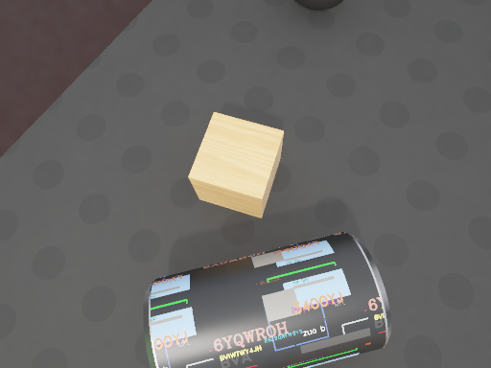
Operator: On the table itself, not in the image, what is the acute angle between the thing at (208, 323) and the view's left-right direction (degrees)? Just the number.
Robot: 14
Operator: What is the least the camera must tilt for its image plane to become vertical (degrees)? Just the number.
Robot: 71
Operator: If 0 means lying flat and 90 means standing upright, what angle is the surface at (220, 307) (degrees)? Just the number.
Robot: 13
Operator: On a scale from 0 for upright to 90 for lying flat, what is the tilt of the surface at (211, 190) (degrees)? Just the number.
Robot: 0
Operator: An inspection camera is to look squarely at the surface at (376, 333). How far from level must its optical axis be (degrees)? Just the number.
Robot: 46
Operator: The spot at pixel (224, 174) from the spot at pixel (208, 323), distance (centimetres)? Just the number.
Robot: 8.7
